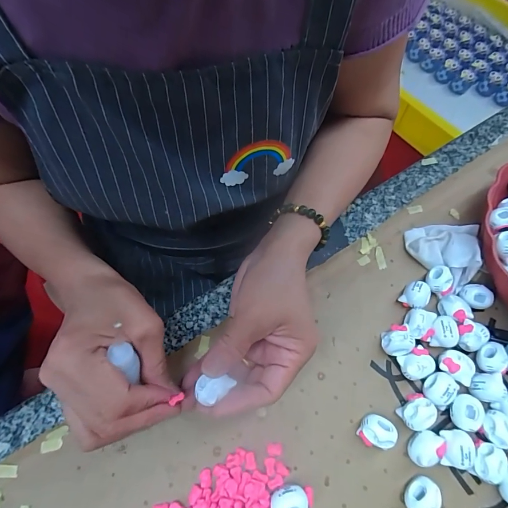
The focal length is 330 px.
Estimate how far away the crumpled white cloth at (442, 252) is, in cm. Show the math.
Edges: (405, 250), (480, 250)
Physical size ≈ 6.8 cm
Size in the image = 480 - 405 = 75 px
Depth = focal length × physical size / size in the image = 330 × 6.8 / 75 = 29.9 cm
